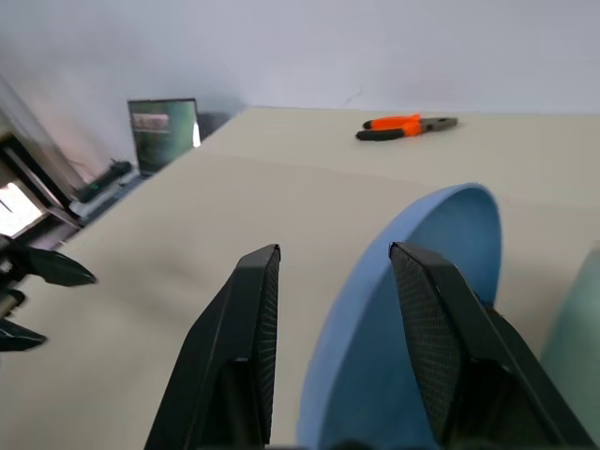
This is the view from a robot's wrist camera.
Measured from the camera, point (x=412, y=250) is 8.9 cm away.
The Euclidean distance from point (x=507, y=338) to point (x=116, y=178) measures 123.3 cm.
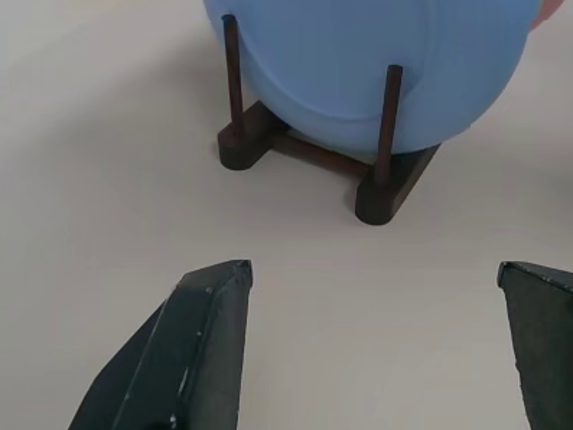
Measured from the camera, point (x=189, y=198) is 33.1 cm away.
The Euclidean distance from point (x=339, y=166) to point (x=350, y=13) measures 10.4 cm.
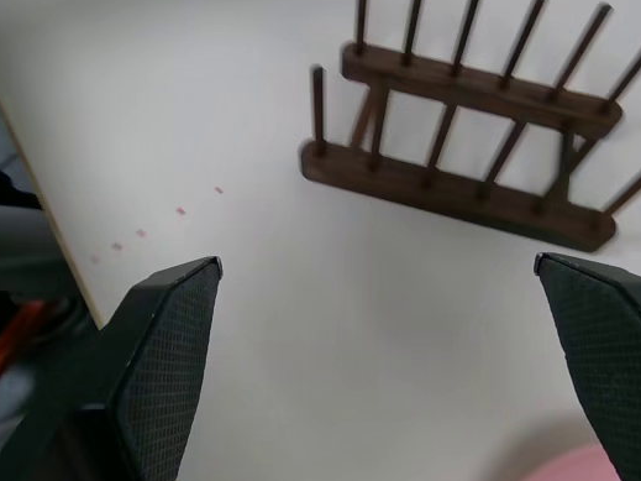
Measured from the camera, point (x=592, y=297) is 8.6 cm away.
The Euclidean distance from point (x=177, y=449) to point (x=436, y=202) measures 25.6 cm.
